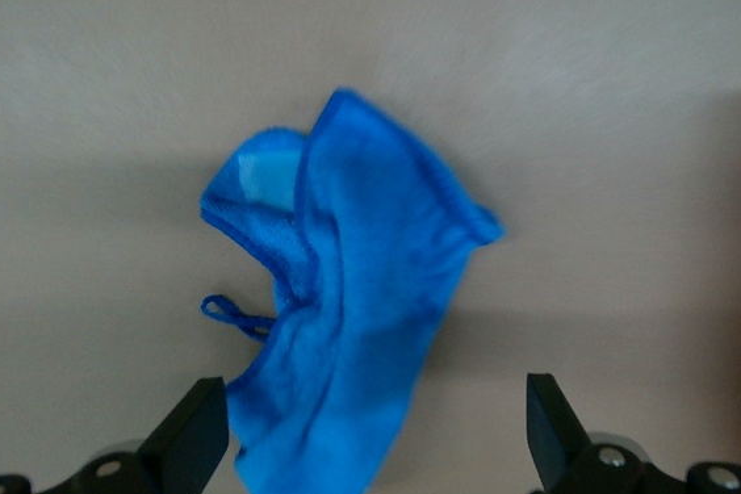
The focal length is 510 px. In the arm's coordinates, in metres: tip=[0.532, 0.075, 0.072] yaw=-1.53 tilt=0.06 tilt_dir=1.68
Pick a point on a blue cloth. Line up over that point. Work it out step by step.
Blue cloth: pixel (361, 225)
Going straight down, the gripper lands at: (390, 325)
Error right in the picture ≈ -0.010 m
Error up in the picture ≈ 0.043 m
Picture right, in the arm's axes = (cos(yaw), sin(yaw)) = (cos(-1.53), sin(-1.53)) = (0.041, -0.999)
Picture up, in the arm's axes = (-sin(yaw), cos(yaw)) = (0.999, 0.041)
Move = error right × picture right + error up × picture up = -0.010 × (0.041, -0.999) + 0.043 × (0.999, 0.041) = (0.043, 0.012) m
Target = tip + move = (0.532, 0.075) + (0.043, 0.012) = (0.575, 0.087) m
Distance to move = √(0.043² + 0.012²) = 0.045 m
Lined up already (within 0.02 m)? 0.045 ≥ 0.02, so no
